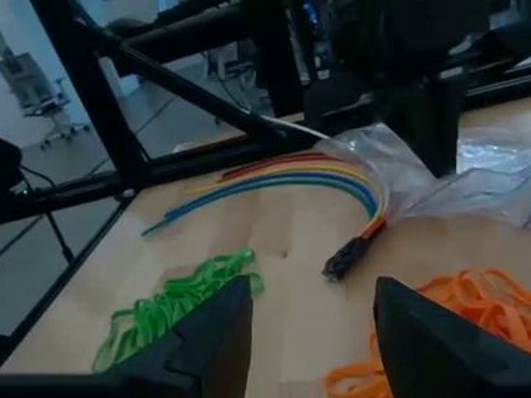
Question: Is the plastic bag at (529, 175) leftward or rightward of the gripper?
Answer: right

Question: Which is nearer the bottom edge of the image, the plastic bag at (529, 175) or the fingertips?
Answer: the fingertips

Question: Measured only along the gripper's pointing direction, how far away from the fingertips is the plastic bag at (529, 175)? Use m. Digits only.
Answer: 0.243

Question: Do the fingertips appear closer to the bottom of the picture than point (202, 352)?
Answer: no

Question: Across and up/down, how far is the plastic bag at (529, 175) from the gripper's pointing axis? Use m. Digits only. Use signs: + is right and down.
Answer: [0.212, 0.025]

